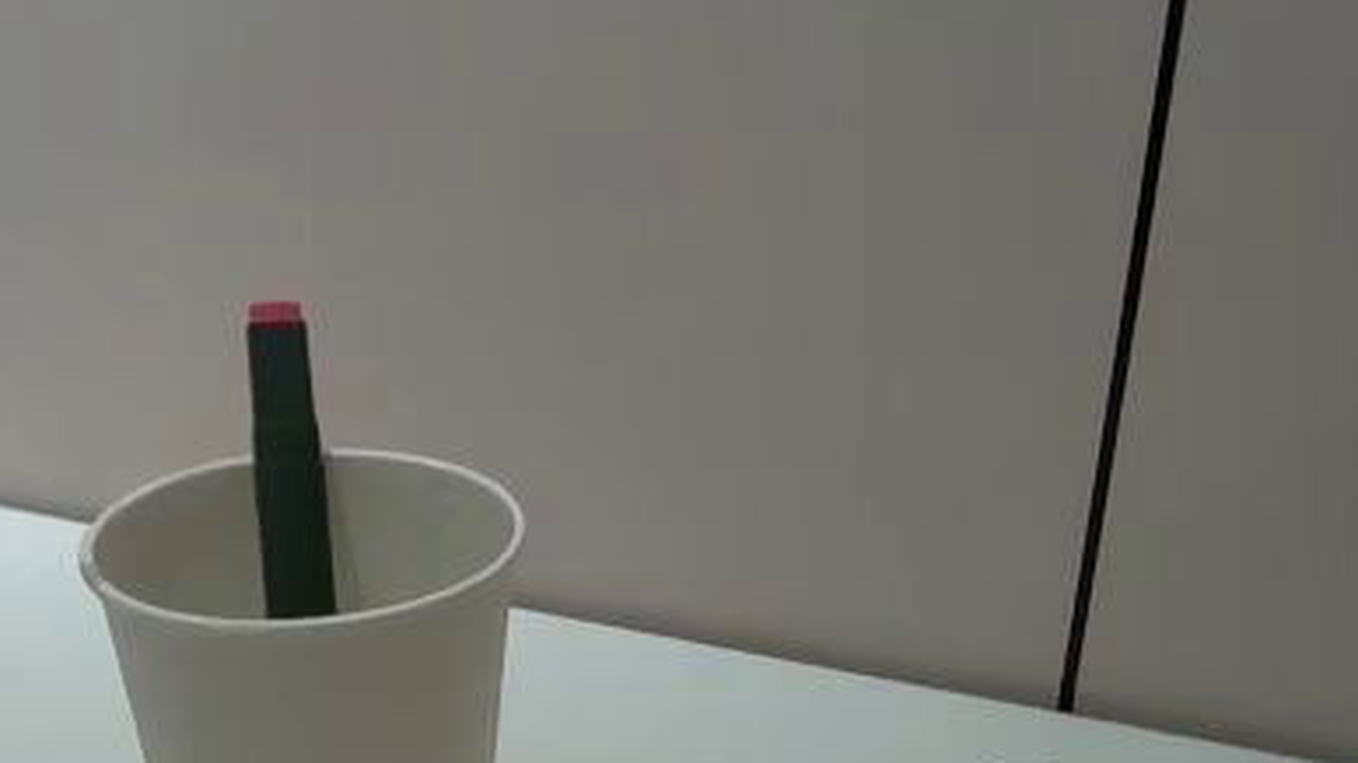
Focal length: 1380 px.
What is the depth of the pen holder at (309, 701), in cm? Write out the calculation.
Physical size: about 7.1 cm
Edge pixels: (132, 710), (494, 748)
Size in pixels = sqrt((494 - 132)^2 + (748 - 710)^2) = 364 px
Distance from the camera = focal length * physical size / size in pixels = 1380 * 7.1 / 364 = 26.9 cm
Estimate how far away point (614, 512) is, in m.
0.479
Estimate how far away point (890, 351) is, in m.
0.420
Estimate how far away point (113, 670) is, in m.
0.454
